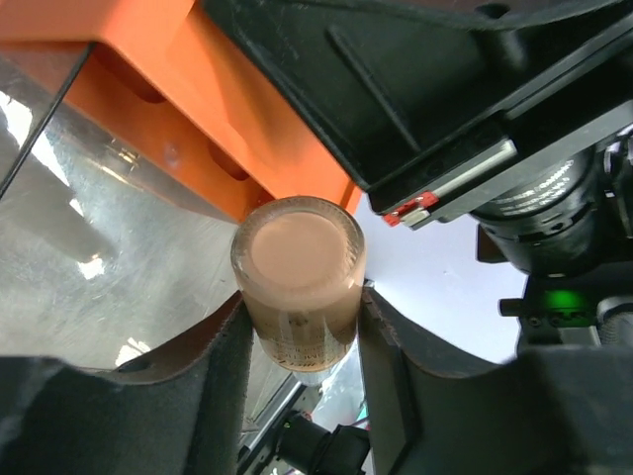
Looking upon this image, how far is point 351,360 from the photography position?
0.741m

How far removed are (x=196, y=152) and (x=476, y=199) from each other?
141 millimetres

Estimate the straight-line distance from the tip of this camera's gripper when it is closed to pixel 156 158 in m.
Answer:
0.100

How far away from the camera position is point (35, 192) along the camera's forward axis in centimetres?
21.6

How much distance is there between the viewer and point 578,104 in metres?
0.116

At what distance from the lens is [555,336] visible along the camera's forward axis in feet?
0.614

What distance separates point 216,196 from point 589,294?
200 millimetres

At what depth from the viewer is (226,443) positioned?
84mm

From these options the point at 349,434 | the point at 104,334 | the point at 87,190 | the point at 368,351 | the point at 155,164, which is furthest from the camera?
the point at 349,434

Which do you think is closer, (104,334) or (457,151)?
(457,151)

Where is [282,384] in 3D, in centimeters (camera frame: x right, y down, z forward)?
(-4.8, 19.8, 53.0)

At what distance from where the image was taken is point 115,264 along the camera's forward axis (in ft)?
0.886

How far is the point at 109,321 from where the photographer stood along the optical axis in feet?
0.903

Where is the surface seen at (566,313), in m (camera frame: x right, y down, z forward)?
(0.120, 0.036, 0.186)

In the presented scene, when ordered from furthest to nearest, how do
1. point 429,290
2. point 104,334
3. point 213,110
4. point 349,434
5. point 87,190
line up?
point 429,290
point 349,434
point 104,334
point 87,190
point 213,110

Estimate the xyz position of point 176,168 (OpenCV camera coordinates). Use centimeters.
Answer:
(-7.1, -3.6, 19.6)

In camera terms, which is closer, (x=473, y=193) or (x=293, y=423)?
(x=473, y=193)

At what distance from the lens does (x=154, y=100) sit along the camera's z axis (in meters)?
0.174

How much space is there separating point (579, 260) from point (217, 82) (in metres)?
0.181

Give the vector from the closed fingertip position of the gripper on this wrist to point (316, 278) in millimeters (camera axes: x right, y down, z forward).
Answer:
(3, -7, -42)

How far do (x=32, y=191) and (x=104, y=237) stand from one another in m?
0.053

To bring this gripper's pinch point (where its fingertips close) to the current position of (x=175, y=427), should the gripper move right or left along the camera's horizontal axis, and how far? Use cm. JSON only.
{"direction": "left", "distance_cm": 1.8}

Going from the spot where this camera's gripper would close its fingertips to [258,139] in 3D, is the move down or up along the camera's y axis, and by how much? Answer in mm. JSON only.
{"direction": "up", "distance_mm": 57}

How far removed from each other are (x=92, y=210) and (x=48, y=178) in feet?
0.107

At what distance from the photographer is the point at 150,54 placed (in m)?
0.103

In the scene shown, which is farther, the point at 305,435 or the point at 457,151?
the point at 305,435

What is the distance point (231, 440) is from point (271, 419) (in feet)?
1.539
